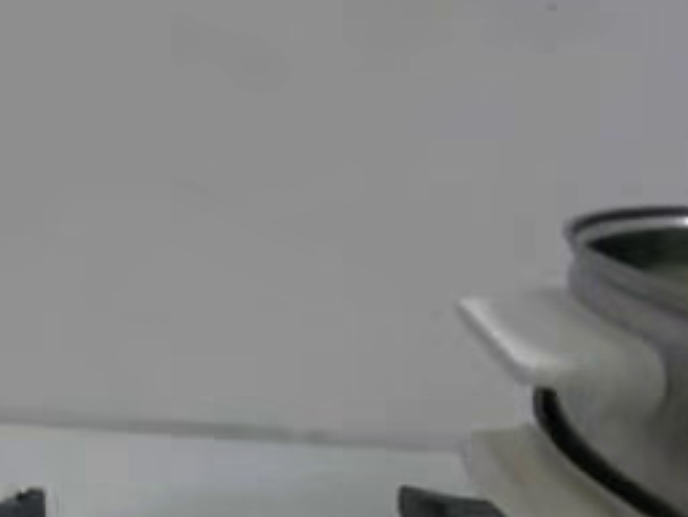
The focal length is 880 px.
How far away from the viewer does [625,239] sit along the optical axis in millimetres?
412

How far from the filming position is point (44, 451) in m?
0.605

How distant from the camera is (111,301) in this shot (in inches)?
25.28

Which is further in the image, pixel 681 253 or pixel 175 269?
pixel 175 269

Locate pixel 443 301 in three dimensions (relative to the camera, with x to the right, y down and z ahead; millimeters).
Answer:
(69, 32, 665)

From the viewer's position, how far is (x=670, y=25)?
63.3cm

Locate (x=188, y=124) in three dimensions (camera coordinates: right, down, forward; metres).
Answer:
(-0.111, -0.094, 0.617)

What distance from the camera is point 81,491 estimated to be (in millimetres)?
556

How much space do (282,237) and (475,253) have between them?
0.138 metres

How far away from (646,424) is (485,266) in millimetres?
375

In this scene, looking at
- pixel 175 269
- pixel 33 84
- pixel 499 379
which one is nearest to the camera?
pixel 33 84

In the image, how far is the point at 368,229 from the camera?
2.124 feet

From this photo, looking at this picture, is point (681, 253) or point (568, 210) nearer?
point (681, 253)

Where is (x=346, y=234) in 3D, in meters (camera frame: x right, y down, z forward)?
(-0.001, -0.017, 0.646)

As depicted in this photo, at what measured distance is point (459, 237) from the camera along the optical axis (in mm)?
655

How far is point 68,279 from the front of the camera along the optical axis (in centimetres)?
63.5

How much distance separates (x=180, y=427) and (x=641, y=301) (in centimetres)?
44.9

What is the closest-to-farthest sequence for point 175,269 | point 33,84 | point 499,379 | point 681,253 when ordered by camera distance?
point 681,253 < point 33,84 < point 175,269 < point 499,379

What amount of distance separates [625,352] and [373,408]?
0.407m

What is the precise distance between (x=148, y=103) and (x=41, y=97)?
7.7 cm

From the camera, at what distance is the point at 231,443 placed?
0.657 meters

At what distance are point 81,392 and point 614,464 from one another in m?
0.456
